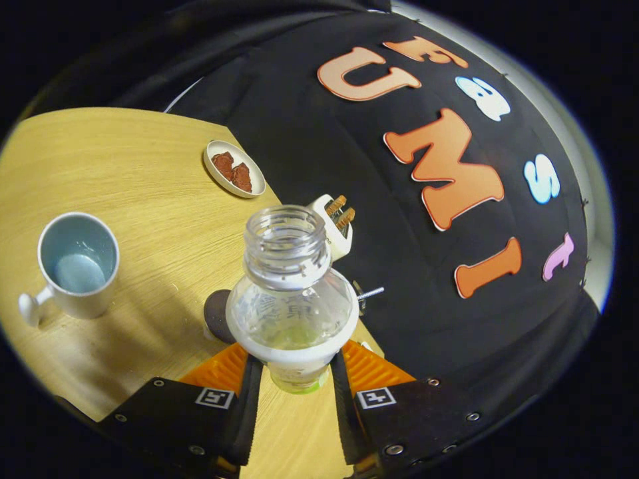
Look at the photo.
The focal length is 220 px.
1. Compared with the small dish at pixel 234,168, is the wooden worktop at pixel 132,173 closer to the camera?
Yes.
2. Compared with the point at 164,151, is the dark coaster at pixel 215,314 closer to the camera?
Yes.
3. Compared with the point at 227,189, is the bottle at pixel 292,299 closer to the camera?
Yes.
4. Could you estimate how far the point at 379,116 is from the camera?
55.9 cm.
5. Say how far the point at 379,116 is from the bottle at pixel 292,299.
70.0 cm.
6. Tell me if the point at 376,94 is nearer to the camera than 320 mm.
No.
